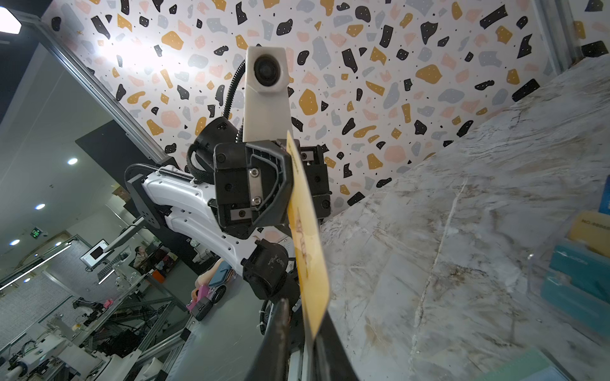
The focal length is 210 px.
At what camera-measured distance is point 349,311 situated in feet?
1.224

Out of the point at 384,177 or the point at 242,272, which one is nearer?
the point at 242,272

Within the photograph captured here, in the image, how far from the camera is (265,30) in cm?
57.5

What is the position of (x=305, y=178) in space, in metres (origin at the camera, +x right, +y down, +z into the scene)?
(0.002, -0.004, 0.103)

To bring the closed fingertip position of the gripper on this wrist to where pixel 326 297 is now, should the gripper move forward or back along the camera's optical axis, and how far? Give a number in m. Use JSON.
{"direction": "back", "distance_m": 0.022}

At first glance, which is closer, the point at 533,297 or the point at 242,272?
the point at 533,297

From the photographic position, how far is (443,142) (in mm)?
612

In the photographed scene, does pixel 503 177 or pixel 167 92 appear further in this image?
pixel 167 92

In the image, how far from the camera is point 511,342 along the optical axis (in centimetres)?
21.8

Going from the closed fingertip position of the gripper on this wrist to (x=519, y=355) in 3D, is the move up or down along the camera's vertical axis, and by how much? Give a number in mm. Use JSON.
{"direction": "down", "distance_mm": 103}

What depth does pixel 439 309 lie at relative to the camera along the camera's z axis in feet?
0.931

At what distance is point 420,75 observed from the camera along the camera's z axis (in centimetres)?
56.2

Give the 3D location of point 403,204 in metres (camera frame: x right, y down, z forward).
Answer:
(0.237, 0.035, 0.494)

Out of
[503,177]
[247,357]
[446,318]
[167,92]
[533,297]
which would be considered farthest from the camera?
[167,92]

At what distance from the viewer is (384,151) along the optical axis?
0.646 m

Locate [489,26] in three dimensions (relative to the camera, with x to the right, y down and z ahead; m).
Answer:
(0.446, -0.357, 0.504)

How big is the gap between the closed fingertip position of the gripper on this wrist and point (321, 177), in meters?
0.126

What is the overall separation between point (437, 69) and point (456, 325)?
0.555 metres

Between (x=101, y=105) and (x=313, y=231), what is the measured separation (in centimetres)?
89.1

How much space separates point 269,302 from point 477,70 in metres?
0.754

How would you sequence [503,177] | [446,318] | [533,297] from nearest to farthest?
[533,297] → [446,318] → [503,177]

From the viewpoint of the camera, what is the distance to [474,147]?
476 mm

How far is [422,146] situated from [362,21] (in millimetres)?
357

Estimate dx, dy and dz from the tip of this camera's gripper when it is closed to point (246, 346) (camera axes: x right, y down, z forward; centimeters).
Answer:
(-11.9, 27.9, 38.1)

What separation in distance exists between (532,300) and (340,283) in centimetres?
27.4

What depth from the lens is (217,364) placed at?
49.4 centimetres

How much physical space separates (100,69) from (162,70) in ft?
0.656
